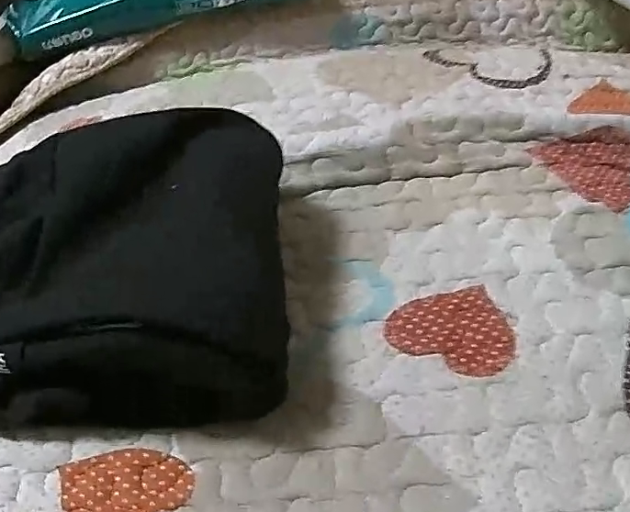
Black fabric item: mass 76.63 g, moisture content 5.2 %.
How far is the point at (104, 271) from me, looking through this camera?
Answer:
223mm
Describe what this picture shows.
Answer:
A black fabric item lies on a light quilted cover printed with colourful hearts, with part of a teal package visible at the top left.
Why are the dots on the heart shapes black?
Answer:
They aren't black; the dots are whitish.
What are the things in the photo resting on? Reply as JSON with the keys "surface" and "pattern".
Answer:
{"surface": "quilted fabric cover", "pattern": "hearts"}
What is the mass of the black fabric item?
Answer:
The black fabric item has a mass of 76.63 g.
